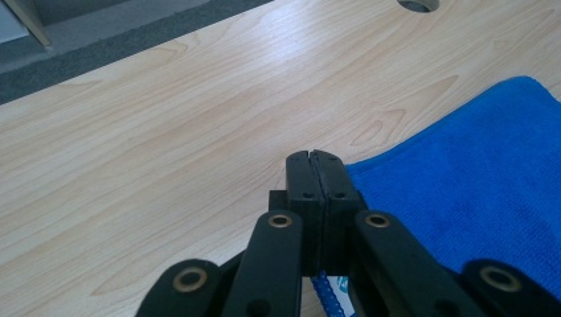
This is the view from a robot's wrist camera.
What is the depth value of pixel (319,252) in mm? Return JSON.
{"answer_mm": 84}
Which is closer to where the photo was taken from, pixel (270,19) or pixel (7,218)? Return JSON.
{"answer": "pixel (7,218)"}
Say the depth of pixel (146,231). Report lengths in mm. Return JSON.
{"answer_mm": 185}
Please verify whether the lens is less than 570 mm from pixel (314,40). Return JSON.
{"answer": true}
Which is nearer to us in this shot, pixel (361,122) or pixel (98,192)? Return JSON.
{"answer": "pixel (98,192)"}
